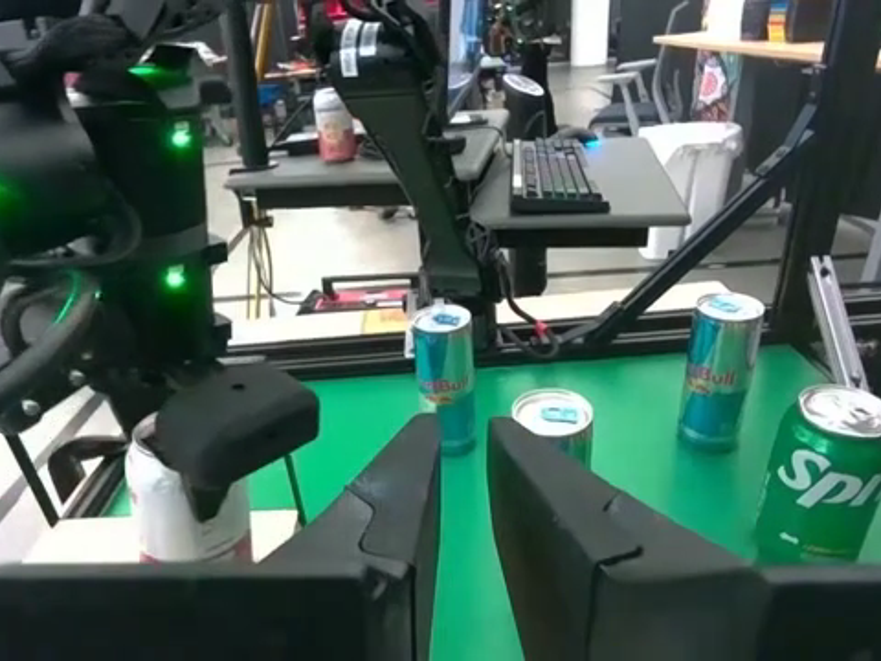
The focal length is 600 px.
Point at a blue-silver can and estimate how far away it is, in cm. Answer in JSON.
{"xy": [727, 313], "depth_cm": 48.1}
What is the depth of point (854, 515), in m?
0.376
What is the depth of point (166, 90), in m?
0.231
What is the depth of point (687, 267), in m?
0.642
